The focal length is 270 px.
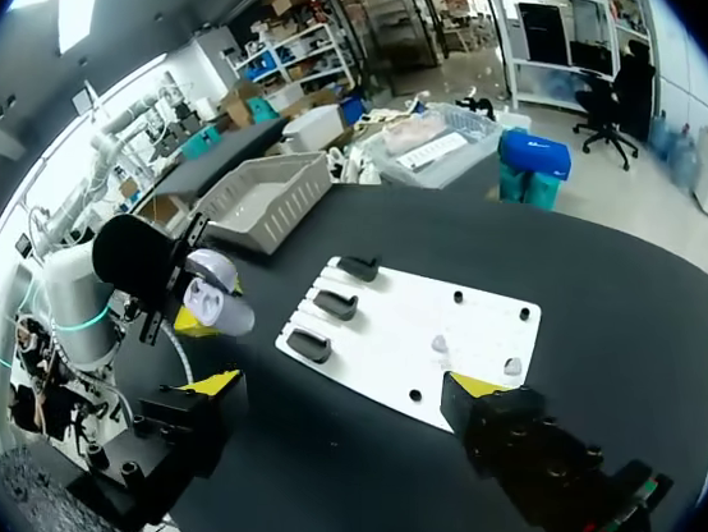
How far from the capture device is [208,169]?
1.270 metres

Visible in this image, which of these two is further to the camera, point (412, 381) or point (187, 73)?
point (187, 73)

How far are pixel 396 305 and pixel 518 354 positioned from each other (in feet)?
0.503

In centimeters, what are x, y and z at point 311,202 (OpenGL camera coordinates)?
(-8.7, 13.1, -54.0)

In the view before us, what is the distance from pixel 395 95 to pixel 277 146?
2.721 metres

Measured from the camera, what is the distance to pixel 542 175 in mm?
969

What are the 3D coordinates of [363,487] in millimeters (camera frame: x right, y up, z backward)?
(12, -217, -198)

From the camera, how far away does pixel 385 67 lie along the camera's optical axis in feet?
9.986

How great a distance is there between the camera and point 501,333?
0.247 meters

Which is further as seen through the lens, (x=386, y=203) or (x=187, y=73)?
(x=187, y=73)

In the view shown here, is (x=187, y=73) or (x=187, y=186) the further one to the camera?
(x=187, y=73)

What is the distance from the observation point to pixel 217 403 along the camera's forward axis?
0.072m

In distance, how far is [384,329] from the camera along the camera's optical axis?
302 mm

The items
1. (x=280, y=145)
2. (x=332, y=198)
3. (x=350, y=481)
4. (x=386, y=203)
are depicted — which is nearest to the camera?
(x=350, y=481)

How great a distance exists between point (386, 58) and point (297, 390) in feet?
13.775

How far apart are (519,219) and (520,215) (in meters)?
0.010

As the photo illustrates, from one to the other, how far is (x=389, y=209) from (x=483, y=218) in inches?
6.32

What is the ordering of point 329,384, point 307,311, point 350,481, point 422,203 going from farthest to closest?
point 422,203
point 307,311
point 329,384
point 350,481

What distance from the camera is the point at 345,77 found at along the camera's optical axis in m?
2.957

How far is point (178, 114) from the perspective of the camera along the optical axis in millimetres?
1057

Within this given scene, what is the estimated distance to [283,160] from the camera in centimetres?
60.9

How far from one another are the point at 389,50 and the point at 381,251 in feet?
15.710

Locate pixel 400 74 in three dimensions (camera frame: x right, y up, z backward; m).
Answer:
(0.860, 3.422, -3.890)
